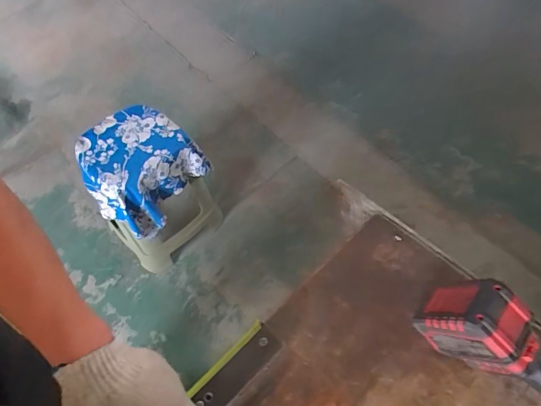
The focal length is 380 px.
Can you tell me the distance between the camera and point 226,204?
1.60m

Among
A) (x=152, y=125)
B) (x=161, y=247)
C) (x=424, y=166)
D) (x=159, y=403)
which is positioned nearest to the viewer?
(x=159, y=403)

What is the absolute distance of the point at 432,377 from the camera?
52.6cm

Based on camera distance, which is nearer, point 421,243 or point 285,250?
point 421,243

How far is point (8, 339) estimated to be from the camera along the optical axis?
0.60 m

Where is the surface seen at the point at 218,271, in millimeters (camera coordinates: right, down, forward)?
(-198, 260, 1416)

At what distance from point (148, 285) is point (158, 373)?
1.10m

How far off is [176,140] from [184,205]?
31.4cm

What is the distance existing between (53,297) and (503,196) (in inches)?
65.01

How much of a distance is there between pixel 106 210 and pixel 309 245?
76.1 cm

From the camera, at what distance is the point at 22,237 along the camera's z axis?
0.33 m

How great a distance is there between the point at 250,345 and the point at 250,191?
1.12 meters

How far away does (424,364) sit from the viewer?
0.53 m

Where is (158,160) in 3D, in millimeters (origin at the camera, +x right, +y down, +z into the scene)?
(-341, -127, 1137)

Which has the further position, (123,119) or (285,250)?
(285,250)

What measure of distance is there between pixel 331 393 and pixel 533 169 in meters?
1.68

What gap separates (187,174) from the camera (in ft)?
4.03

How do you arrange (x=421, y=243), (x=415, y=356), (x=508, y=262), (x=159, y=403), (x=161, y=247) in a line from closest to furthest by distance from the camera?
(x=159, y=403) → (x=415, y=356) → (x=421, y=243) → (x=161, y=247) → (x=508, y=262)

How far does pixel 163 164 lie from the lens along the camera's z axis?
3.740 feet

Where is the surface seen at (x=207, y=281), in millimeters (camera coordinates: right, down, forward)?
(-238, 294, 1404)

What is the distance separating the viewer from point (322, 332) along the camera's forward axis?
1.843 feet

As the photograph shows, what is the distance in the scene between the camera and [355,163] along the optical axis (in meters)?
1.71

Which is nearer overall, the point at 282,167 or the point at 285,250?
the point at 285,250
